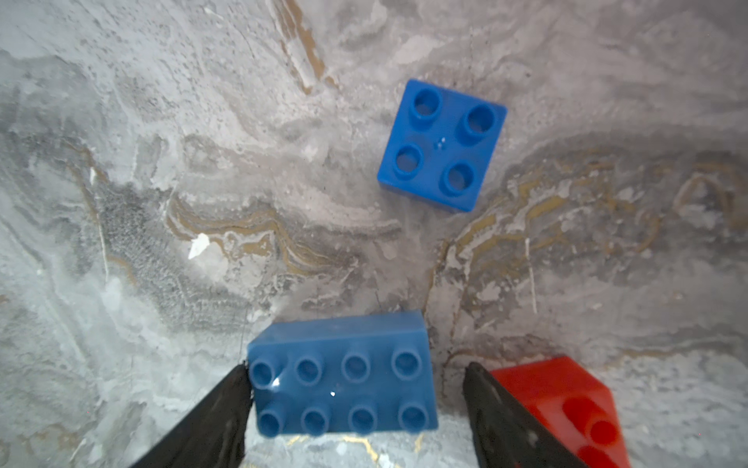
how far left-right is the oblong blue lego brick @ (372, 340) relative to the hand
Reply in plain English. Around 0.4 cm right.
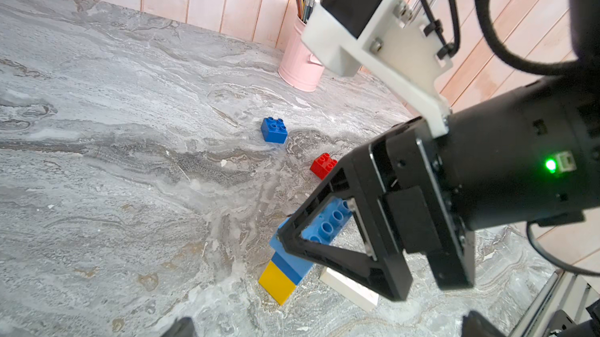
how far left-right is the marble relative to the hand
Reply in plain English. Around 19.7 cm left.
